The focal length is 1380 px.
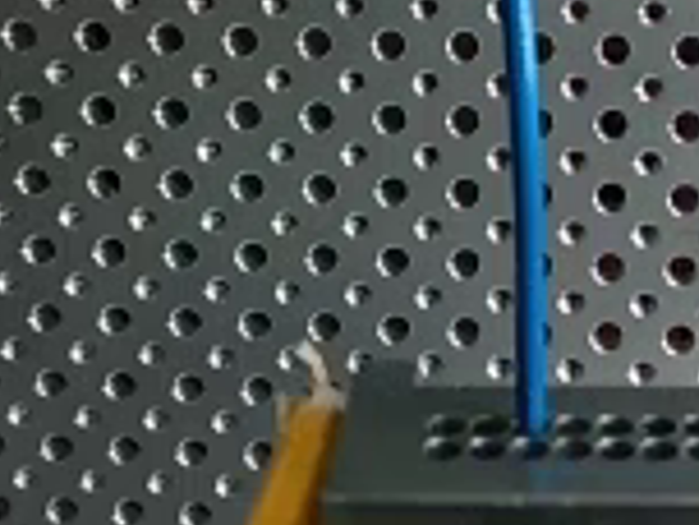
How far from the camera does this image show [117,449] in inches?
16.65

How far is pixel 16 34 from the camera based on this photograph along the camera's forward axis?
1.289 ft

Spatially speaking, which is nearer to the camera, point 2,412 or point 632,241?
point 632,241

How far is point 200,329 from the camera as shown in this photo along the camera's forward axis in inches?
15.89

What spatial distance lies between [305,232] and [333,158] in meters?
0.02

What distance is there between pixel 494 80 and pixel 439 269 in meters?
0.05

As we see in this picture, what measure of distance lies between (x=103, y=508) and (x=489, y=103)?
0.17 m

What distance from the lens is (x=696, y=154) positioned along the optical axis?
36.0 cm

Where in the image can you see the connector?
(572,458)

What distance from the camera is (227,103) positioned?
38.3cm

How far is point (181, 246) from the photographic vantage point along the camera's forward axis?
15.84 inches

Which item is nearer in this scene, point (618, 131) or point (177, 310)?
point (618, 131)

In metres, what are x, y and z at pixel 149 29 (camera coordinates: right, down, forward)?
(-0.053, -0.062, 0.382)

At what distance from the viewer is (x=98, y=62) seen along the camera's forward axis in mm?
387

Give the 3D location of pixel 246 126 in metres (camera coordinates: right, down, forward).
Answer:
(-0.028, -0.037, 0.388)

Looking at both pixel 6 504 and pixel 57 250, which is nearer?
pixel 57 250

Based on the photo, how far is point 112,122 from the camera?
15.40 inches

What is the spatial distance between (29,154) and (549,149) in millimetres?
144
